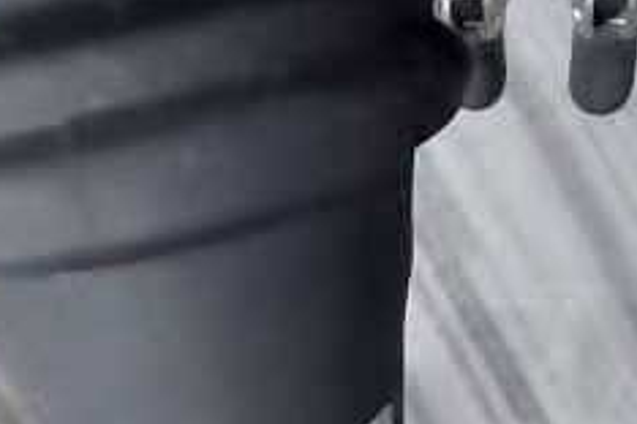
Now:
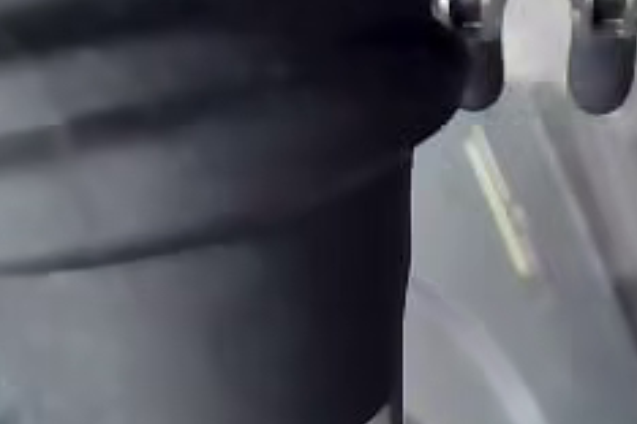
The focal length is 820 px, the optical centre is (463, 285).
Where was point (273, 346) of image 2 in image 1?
on the gripper
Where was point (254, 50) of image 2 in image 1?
on the gripper
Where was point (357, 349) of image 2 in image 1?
on the gripper
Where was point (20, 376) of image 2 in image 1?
on the gripper
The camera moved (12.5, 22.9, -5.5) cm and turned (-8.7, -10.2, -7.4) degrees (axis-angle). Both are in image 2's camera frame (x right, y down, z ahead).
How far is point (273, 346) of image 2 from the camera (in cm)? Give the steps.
Match in image 1: it moves with the camera, so can't triangulate
Depth ≈ 6.2 cm
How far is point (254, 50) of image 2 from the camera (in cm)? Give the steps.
Match in image 1: it moves with the camera, so can't triangulate
Depth ≈ 5.3 cm
